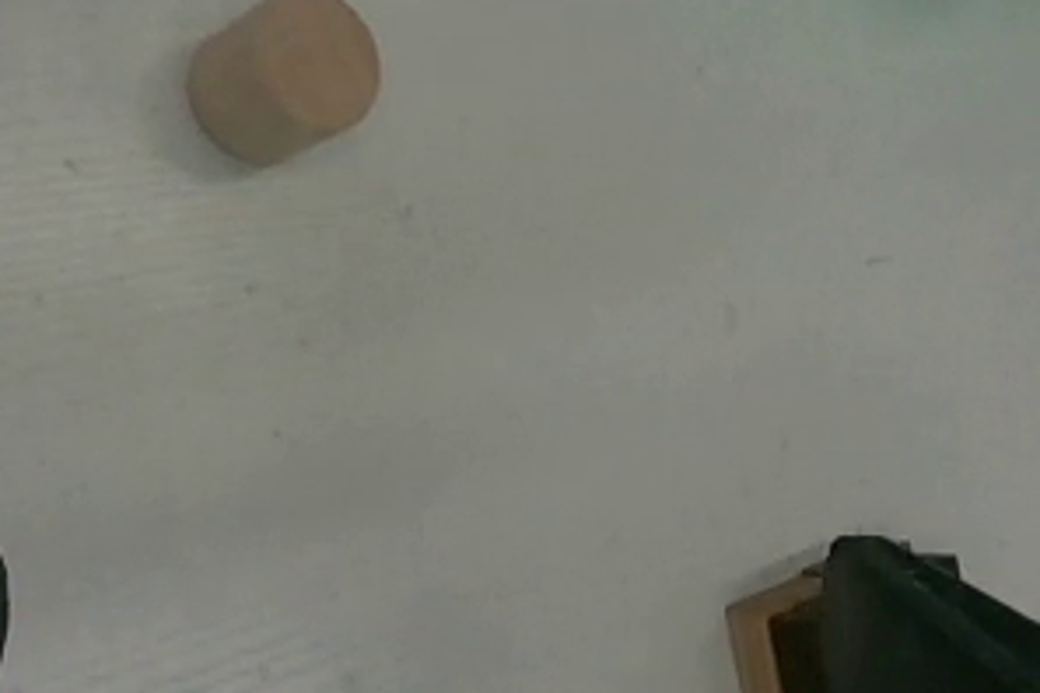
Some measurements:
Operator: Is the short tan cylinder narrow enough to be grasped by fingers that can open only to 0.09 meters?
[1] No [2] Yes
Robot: [2]
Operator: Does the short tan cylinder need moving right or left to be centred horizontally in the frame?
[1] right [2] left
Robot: [1]
